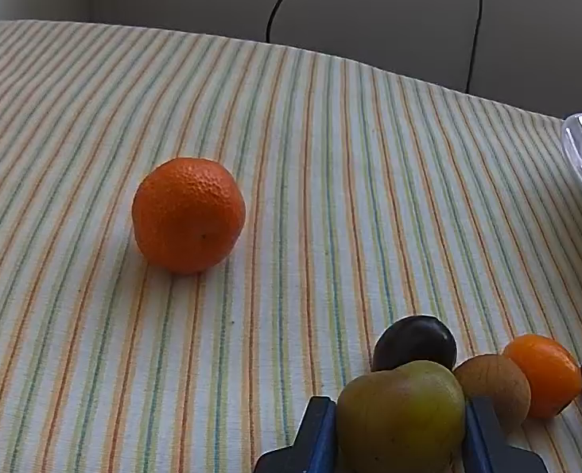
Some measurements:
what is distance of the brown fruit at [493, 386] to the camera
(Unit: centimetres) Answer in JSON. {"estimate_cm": 11.9}
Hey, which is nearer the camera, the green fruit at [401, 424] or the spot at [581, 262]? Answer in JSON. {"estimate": "green fruit at [401, 424]"}
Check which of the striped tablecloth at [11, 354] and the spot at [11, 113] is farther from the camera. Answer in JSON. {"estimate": "spot at [11, 113]"}
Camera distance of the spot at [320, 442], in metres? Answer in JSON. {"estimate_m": 0.099}
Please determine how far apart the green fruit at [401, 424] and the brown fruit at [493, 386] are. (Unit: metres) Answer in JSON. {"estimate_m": 0.035}
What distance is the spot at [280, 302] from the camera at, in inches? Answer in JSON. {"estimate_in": 6.2}
